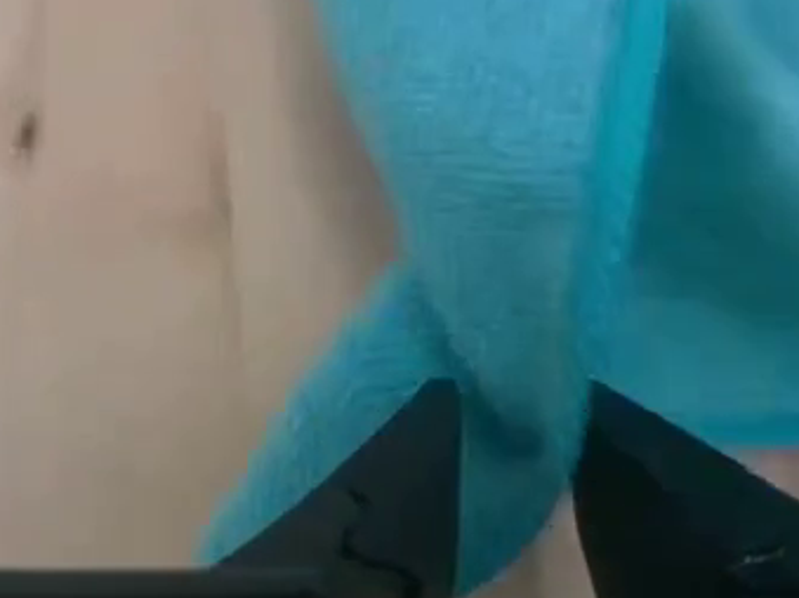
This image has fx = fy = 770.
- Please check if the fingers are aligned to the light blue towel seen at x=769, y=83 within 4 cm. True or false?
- false
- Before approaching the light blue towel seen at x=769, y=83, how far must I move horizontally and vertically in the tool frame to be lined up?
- 4.8 cm right, 4.0 cm up
